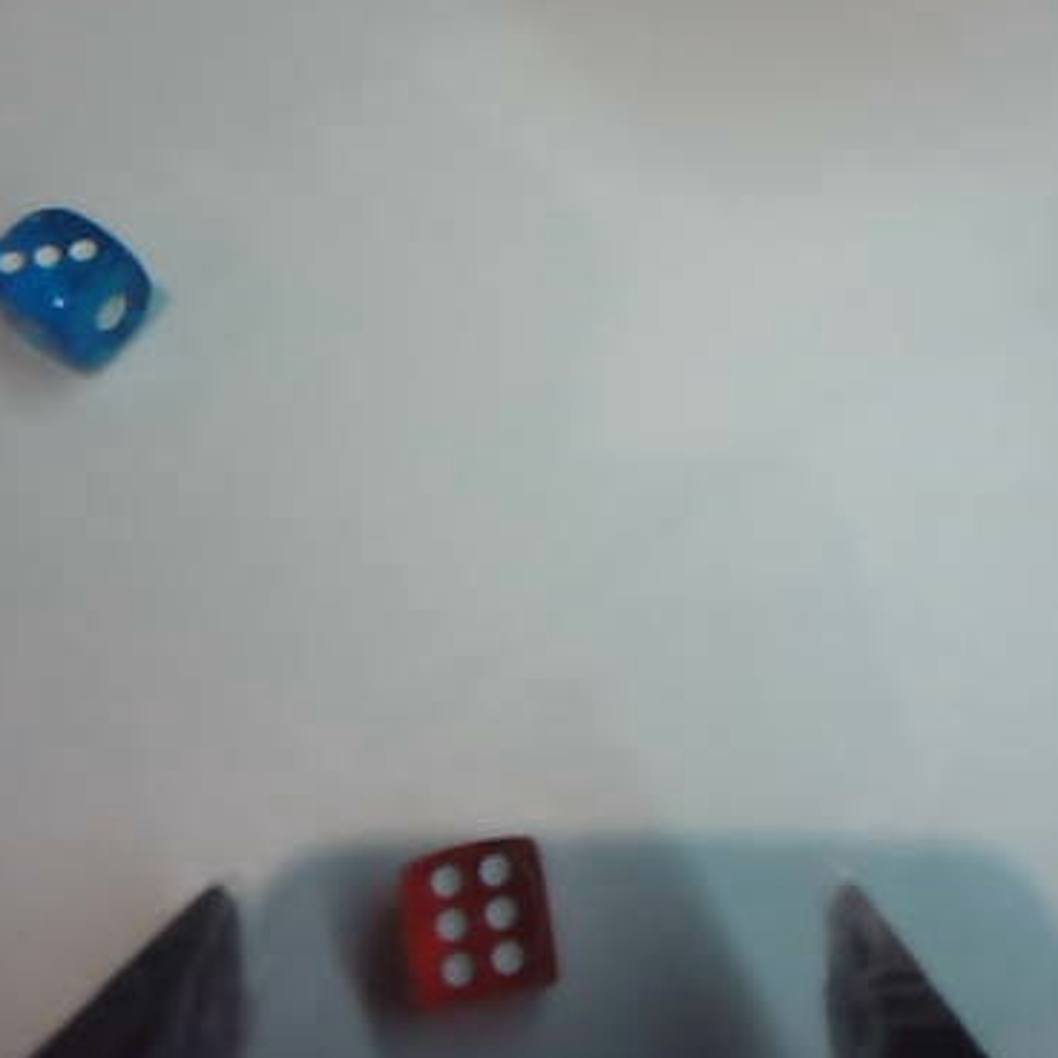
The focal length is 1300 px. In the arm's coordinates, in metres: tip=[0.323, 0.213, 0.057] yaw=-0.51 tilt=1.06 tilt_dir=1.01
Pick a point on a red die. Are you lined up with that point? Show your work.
Red die: pixel (472, 924)
Going straight down, the gripper lands at: (529, 907)
Gap right in the picture ≈ -0.005 m
Gap up in the picture ≈ -0.002 m
Picture right, in the arm's axes = (cos(yaw), sin(yaw)) = (cos(-0.51), sin(-0.51)) = (0.873, -0.488)
Picture up, in the arm's axes = (-sin(yaw), cos(yaw)) = (0.488, 0.873)
Move = gap right * picture right + gap up * picture up = -0.005 * (0.873, -0.488) + (-0.002) * (0.488, 0.873) = (-0.005, 0.001) m
New position = tip + move = (0.323, 0.213) + (-0.005, 0.001) = (0.318, 0.214) m
Length of the move = sqrt((-0.005)^2 + 0.001^2) = 0.005 m
Lined up (within 0.02 m)? 0.005 < 0.02, so yes
